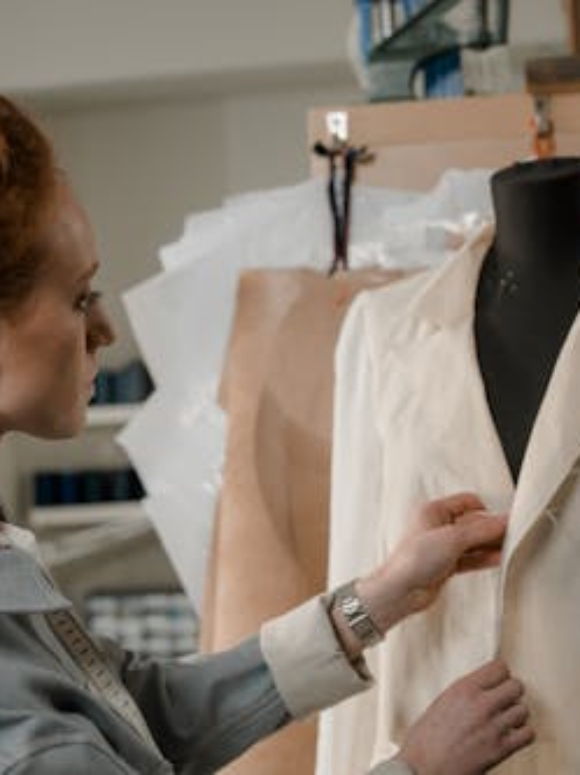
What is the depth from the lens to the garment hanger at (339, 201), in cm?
210.4
